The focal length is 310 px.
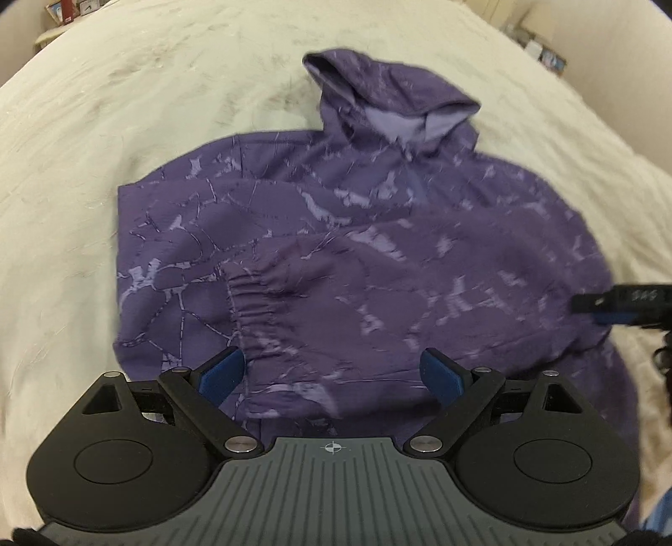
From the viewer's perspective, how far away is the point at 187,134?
0.244m

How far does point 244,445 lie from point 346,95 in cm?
33.0

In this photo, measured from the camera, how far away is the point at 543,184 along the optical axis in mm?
292

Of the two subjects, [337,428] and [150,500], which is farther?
[337,428]

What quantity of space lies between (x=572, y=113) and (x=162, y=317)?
852mm

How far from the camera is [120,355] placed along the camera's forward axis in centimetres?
12.9

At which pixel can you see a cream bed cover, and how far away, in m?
(126,126), 0.234 m

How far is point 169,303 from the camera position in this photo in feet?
0.499

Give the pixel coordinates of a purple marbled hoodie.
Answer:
(356,251)

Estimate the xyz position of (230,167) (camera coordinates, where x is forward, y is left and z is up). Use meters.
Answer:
(0.222, 0.080, 0.088)

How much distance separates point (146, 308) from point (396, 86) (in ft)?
1.199

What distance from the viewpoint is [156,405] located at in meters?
0.082

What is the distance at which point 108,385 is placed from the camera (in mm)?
75

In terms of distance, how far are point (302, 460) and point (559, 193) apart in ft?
1.288

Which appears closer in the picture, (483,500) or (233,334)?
(483,500)

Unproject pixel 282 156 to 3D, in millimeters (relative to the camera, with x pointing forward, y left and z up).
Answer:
(240, 42, 103)

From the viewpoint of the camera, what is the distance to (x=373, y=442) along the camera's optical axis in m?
0.065

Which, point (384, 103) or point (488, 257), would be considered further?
point (384, 103)

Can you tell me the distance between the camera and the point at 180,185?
0.651 feet
